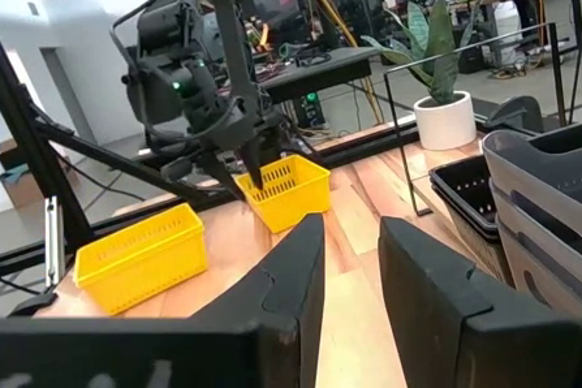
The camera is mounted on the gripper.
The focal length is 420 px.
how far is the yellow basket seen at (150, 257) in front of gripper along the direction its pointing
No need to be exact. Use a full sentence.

The gripper's remaining advance to be level with the yellow basket seen at (150, 257) is 32 cm.

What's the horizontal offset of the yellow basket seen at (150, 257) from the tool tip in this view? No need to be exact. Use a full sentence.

The left-right offset of the yellow basket seen at (150, 257) with respect to the end effector is 21 cm to the left.

